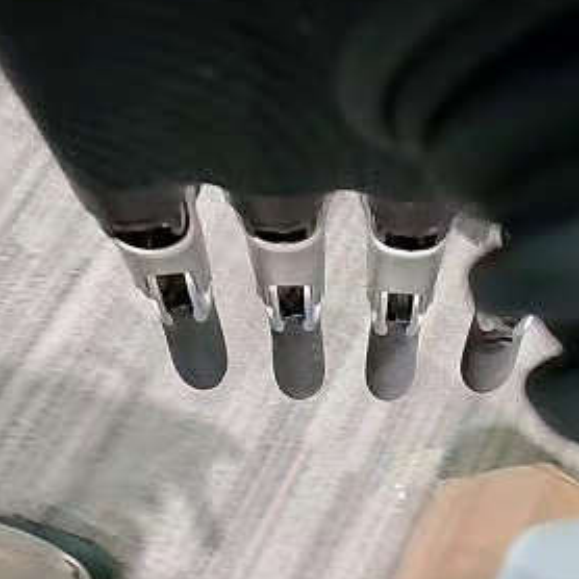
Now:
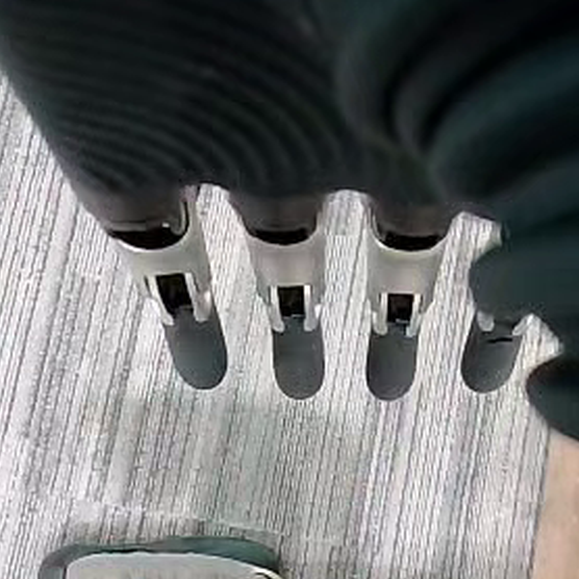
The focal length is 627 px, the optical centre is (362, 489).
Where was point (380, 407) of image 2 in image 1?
[266, 453]
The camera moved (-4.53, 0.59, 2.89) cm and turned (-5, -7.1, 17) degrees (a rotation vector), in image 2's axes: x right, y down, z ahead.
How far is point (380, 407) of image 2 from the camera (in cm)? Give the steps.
In image 1: (266, 453)
Lens distortion: small
Corrected for the turn = (266, 453) rotated by (5, 7.1, -17) degrees = (329, 417)
Parallax in x = 329 - 380 = -51 px
Pixels from centre = 329 - 362 = -33 px
Depth = (focal length · move right - pixels from centre · move ahead) / parallax = (627 · (-4.53) - (-33) · 2.89) / (-51) = (-2840.31 - (-95.37)) / (-51) = -2744.94 / (-51) = 53.8 cm
